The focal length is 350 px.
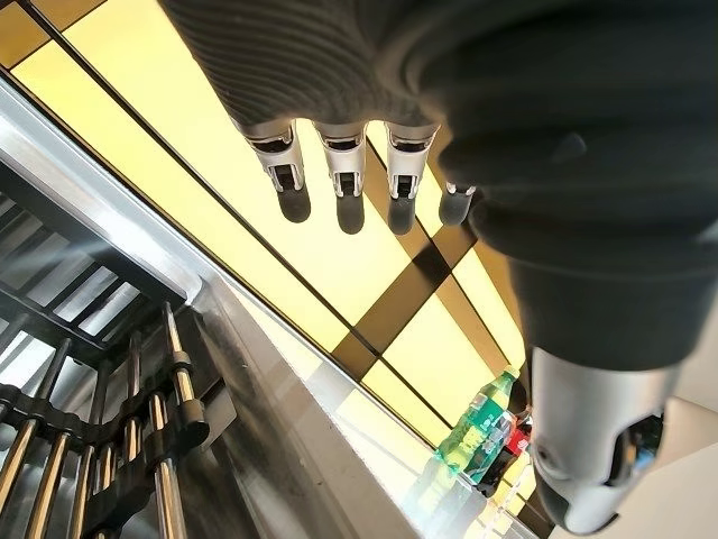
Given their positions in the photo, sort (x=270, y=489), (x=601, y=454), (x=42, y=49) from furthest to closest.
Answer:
1. (x=42, y=49)
2. (x=270, y=489)
3. (x=601, y=454)

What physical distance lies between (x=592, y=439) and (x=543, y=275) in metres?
0.049

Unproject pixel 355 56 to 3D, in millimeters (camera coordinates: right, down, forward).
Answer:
(-2, -42, 63)

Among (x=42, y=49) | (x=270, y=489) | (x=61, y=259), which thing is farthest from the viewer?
(x=42, y=49)

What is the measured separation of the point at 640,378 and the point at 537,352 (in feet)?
0.060

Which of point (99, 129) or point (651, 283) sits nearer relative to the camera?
point (651, 283)

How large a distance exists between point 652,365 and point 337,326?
0.884 meters

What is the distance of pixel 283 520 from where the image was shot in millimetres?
109

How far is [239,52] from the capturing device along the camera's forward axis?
64 millimetres

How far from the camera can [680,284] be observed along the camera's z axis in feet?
0.181

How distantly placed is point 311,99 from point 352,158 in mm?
67

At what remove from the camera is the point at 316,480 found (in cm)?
11.4

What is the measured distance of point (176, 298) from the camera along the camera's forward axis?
343 millimetres

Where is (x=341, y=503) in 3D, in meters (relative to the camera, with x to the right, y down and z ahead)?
(-0.007, 0.063, 0.104)

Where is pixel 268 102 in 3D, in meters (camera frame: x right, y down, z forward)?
(-0.021, -0.041, 0.077)

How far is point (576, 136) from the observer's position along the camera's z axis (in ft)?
0.162

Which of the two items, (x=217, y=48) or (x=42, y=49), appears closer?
(x=217, y=48)

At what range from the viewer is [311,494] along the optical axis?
11.2 cm

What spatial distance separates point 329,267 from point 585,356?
0.824 metres

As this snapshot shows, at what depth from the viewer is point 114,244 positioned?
32.3 cm

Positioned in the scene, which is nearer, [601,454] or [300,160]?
[601,454]

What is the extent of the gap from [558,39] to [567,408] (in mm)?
74

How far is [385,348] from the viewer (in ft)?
3.289
